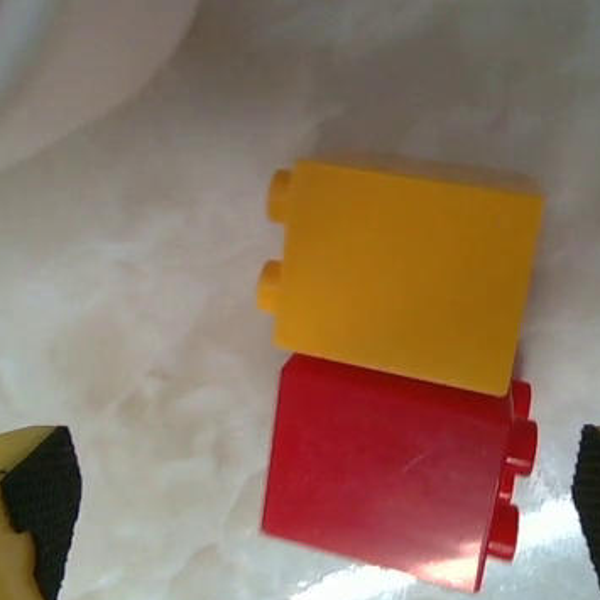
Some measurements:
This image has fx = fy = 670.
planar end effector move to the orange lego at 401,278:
0.011m to the right, then 0.018m up
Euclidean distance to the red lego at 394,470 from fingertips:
0.020m
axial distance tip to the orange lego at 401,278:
0.019m
